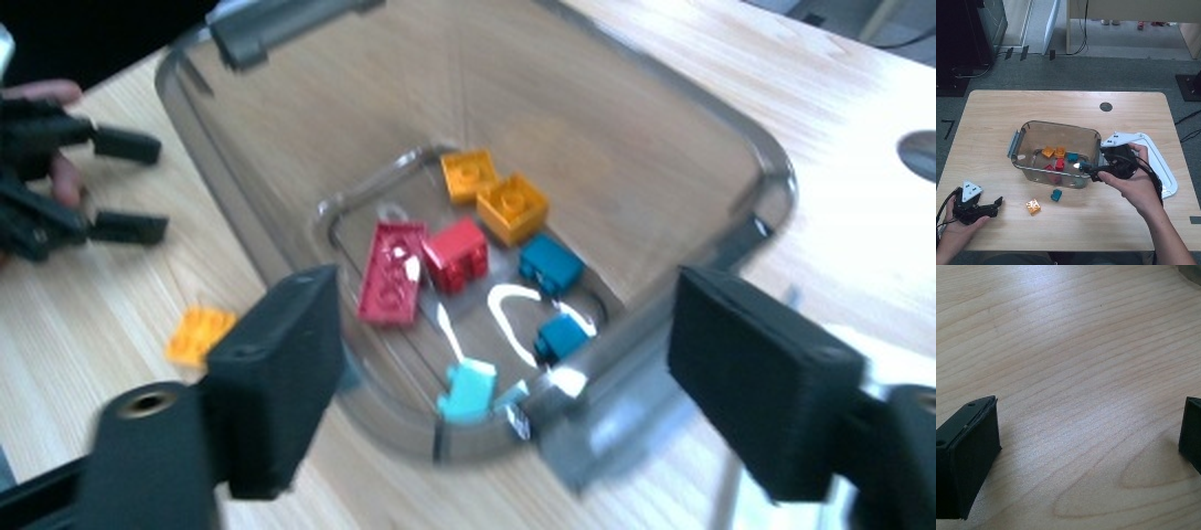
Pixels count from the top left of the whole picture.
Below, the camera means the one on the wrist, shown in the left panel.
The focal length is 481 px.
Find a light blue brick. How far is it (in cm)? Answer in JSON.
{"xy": [470, 396], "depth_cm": 23.2}
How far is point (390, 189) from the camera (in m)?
0.331
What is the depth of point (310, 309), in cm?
8.1
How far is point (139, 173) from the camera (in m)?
0.363
